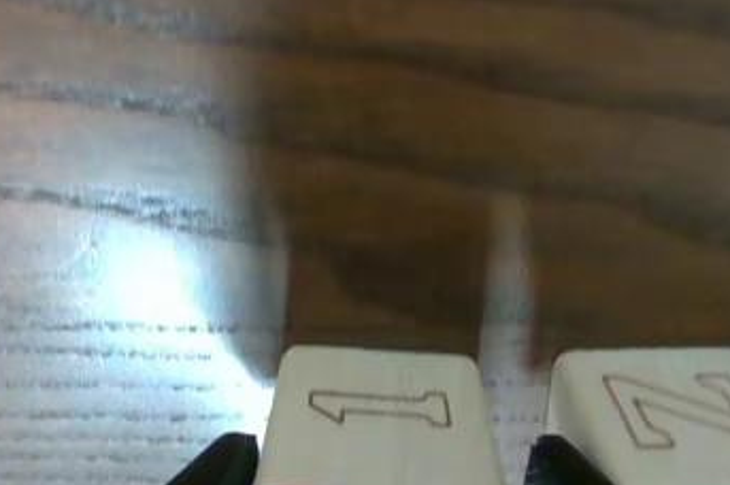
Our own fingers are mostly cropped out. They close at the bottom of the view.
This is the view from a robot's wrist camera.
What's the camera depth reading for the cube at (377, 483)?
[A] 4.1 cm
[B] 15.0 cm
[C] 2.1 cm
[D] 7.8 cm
D
